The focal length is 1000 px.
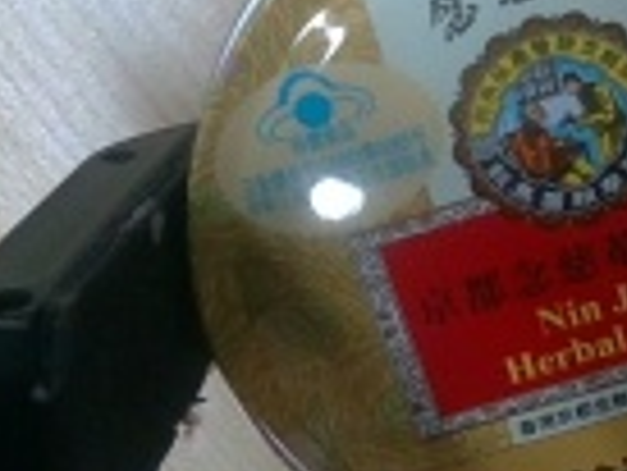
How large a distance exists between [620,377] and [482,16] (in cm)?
3.3

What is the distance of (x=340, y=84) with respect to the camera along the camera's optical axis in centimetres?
7.8

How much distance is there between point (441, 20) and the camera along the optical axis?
75 mm

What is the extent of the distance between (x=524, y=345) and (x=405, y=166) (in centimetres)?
1.8

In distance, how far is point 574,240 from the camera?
0.079m

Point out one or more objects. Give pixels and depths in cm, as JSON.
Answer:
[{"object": "round candy tin", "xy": [592, 194], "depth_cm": 7.7}]

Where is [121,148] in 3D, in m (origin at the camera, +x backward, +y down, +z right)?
(-0.115, -0.010, -0.021)

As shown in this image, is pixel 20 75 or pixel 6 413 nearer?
pixel 6 413

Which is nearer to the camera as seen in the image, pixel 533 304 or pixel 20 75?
pixel 533 304

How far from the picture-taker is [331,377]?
86 mm

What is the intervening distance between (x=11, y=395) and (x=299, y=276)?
0.024 m

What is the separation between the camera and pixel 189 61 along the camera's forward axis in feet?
0.380

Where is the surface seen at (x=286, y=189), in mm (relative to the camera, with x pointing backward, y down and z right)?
(-82, -4, -2)

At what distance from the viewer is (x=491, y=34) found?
0.074 m

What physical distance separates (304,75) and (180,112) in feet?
0.139

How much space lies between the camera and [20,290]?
7.4 centimetres

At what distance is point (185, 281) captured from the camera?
9.3cm
